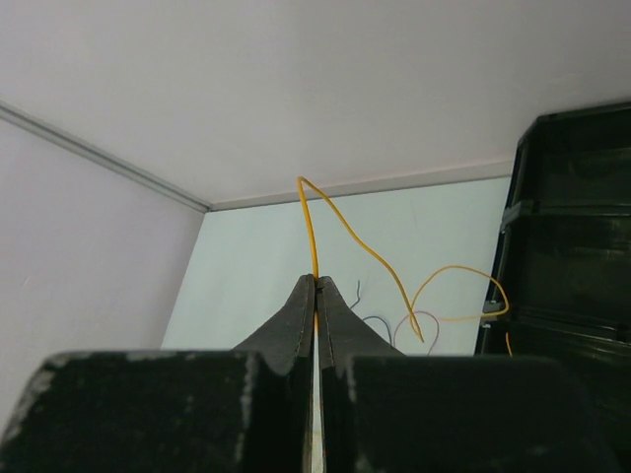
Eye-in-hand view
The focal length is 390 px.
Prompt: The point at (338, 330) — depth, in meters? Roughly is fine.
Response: Somewhere near 0.09m.

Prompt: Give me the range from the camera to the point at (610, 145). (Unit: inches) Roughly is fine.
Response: It's roughly 18in from the lens.

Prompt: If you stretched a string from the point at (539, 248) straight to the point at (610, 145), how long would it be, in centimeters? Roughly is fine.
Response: Around 14cm, point to point.

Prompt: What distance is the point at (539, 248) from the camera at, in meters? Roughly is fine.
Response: The camera is 0.47m from the point at (539, 248).

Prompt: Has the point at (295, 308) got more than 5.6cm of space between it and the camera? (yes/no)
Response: yes

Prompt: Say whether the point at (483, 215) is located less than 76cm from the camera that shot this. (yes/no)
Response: yes

